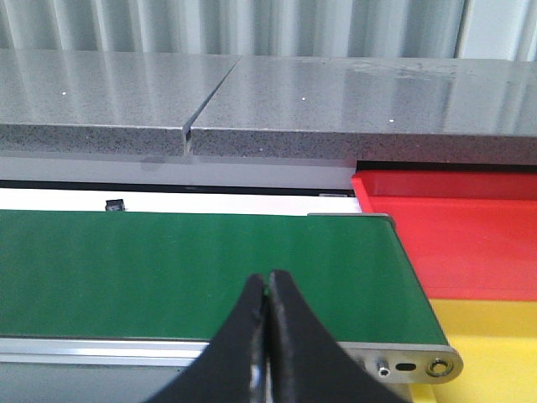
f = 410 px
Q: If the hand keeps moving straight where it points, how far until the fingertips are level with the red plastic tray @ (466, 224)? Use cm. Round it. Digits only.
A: 35
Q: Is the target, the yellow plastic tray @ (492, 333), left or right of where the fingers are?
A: right
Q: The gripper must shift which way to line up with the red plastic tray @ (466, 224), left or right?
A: right
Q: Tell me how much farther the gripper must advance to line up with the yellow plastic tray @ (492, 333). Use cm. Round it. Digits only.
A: 18
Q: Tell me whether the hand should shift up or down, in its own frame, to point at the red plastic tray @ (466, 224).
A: down
